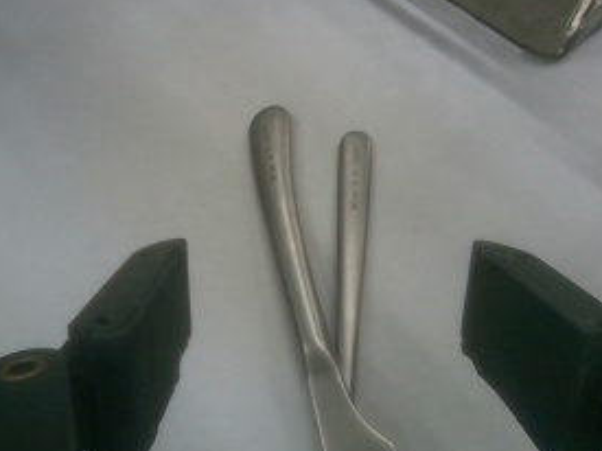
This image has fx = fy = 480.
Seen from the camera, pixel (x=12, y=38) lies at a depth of 9.6 inches.
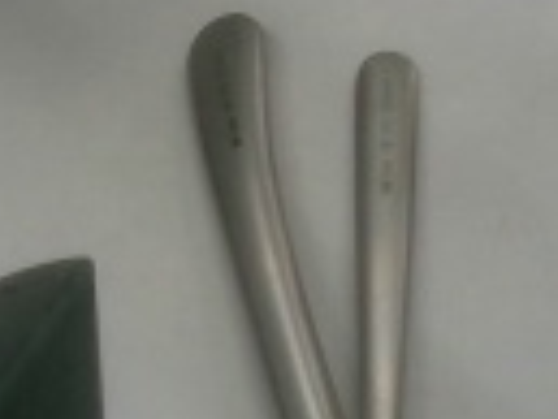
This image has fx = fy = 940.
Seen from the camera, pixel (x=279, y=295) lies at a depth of 7.2 inches.
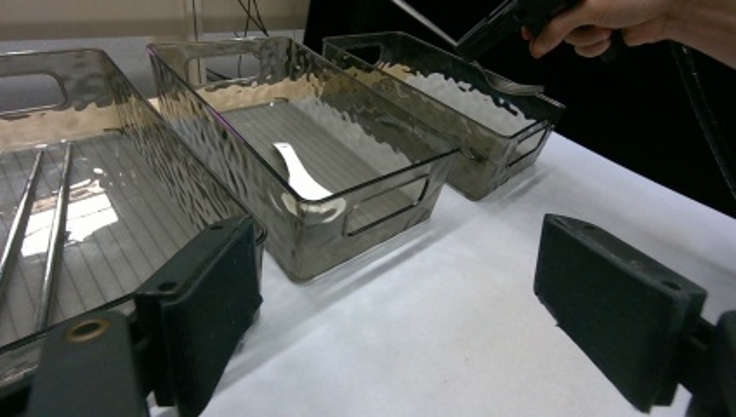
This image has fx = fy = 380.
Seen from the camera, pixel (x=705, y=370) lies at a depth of 2.4 inches.
